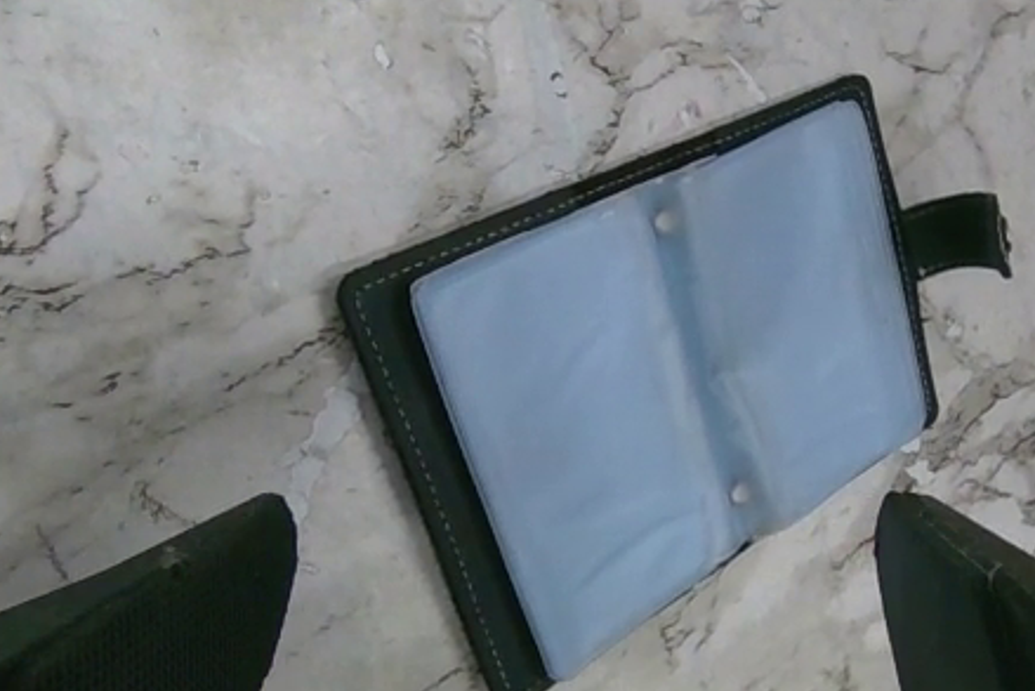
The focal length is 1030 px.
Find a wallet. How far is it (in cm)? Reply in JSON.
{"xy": [642, 345], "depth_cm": 23.3}
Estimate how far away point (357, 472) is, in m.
0.207
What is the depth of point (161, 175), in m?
0.179
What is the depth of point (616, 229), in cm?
22.6
